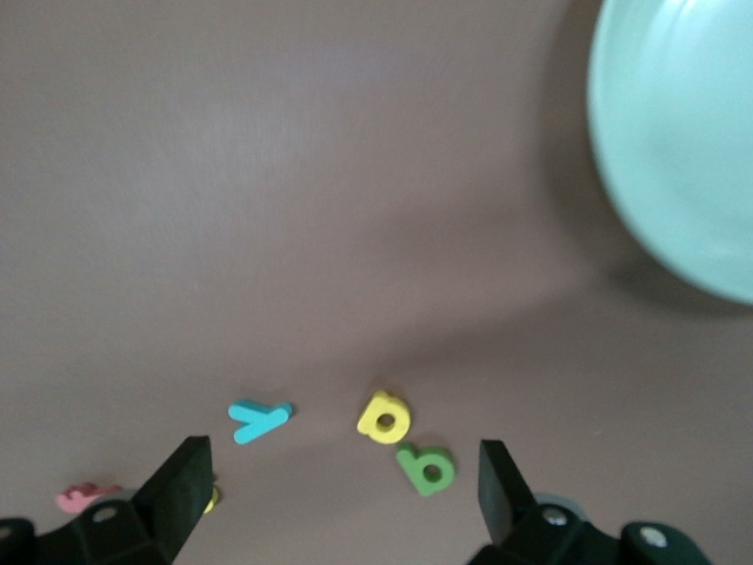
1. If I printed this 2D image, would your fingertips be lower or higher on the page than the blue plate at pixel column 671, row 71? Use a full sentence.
The fingertips are lower in the 2D image.
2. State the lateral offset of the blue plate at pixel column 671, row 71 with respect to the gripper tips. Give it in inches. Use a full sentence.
In the left-right direction, the blue plate at pixel column 671, row 71 is displaced from the claw by 5.4 in to the right.
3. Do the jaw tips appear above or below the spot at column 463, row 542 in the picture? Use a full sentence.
In the picture, the jaw tips are above the spot at column 463, row 542.
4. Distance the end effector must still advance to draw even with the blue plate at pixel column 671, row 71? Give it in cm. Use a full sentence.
Measured along the approach axis, the fingertips are short of the blue plate at pixel column 671, row 71 by 4.7 cm.
